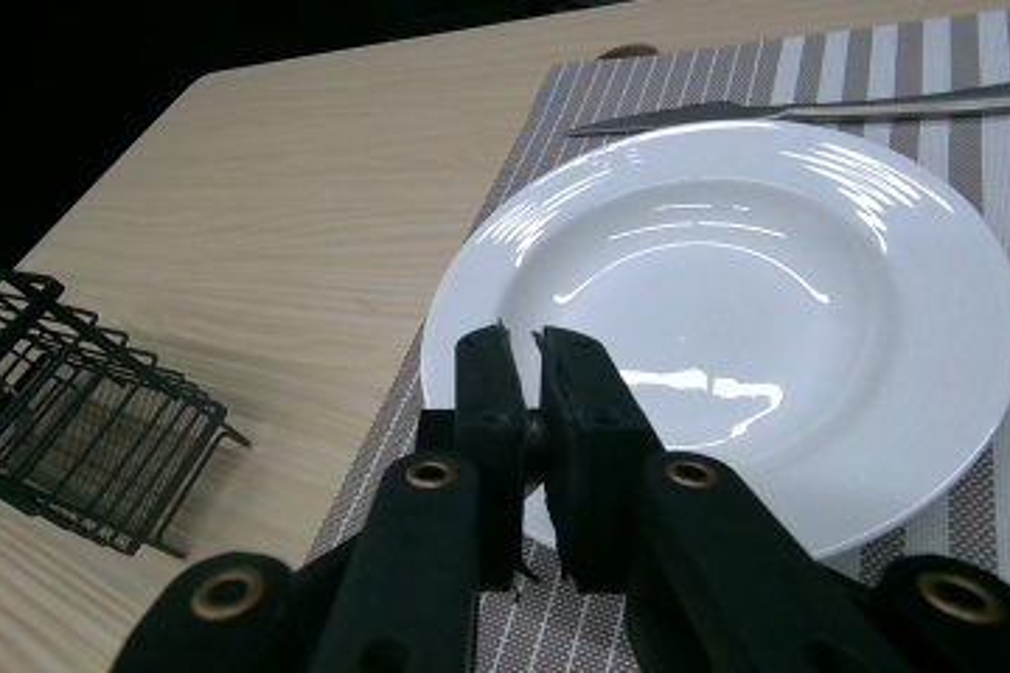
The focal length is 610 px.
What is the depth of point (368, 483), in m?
0.28
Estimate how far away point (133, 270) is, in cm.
49.8
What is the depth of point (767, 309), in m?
0.26
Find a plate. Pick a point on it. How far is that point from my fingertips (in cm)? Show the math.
Where the fingertips would meet: at (518, 371), depth ≈ 11.2 cm
Plate: at (784, 276), depth ≈ 26.0 cm
Ahead = object depth − fingertip depth = 26.0 − 11.2 = 14.8 cm
Right of the fingertips ≈ 12.5 cm
Down from the fingertips ≈ -3.2 cm
Straight-line distance = √(ahead² + right² + down²) = √(14.8² + 12.5² + (-3.2)²) = 19.6 cm
